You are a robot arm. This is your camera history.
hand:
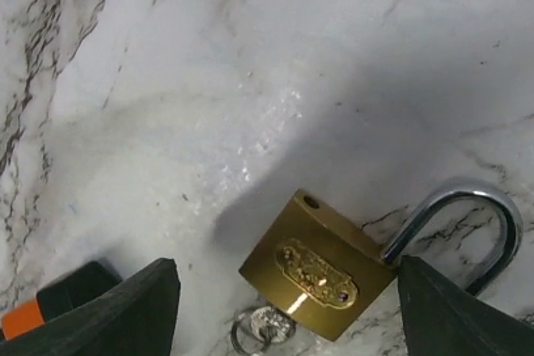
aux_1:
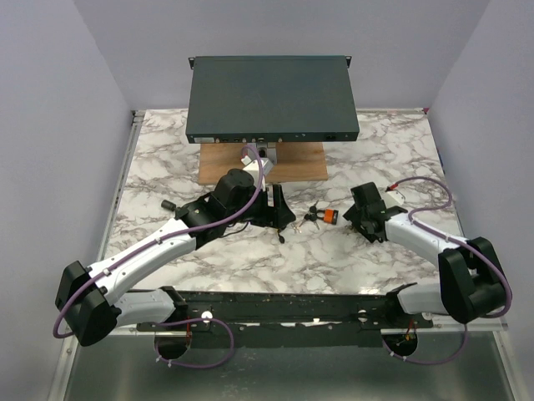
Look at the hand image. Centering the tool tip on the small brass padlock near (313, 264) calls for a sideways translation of 0.7 cm right.
